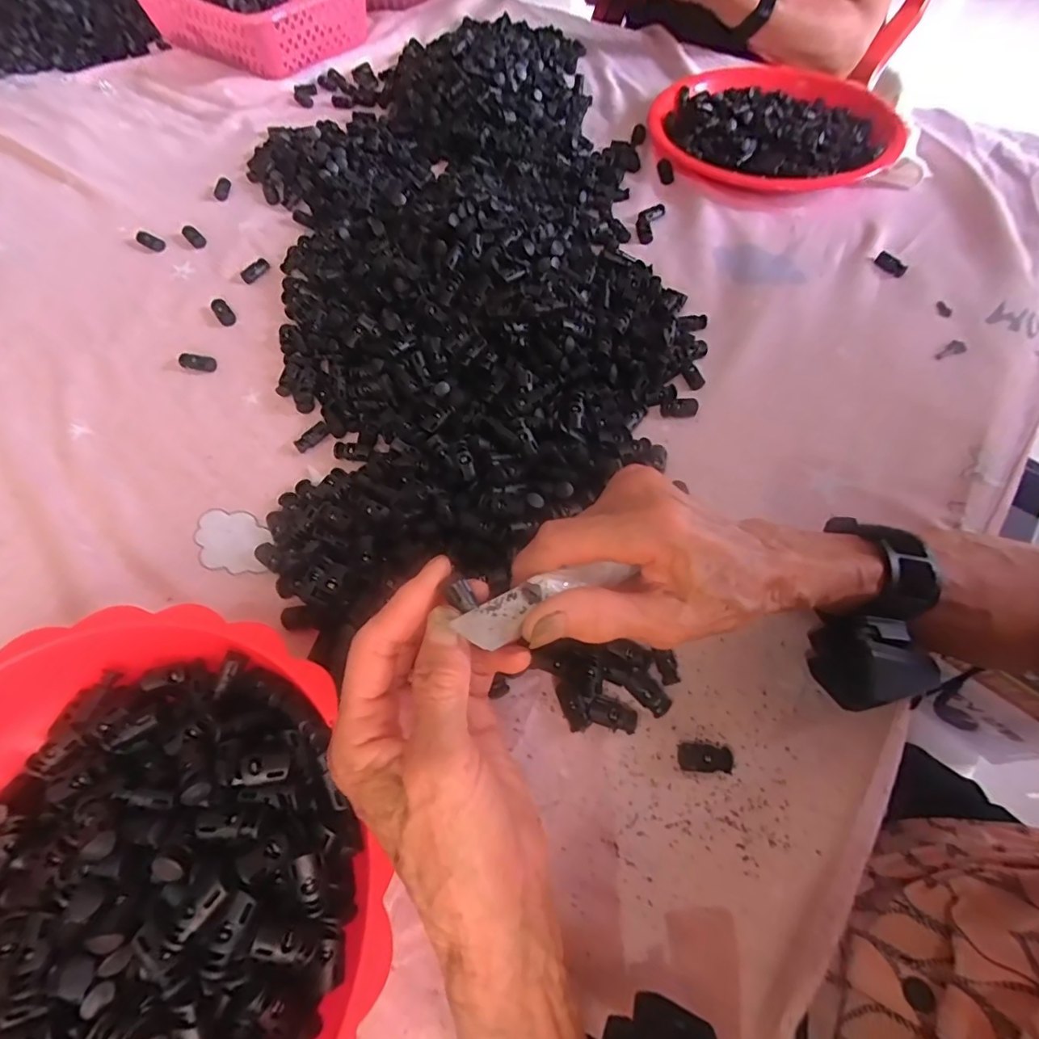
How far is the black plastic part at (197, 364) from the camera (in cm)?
43.7
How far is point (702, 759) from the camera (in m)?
0.285
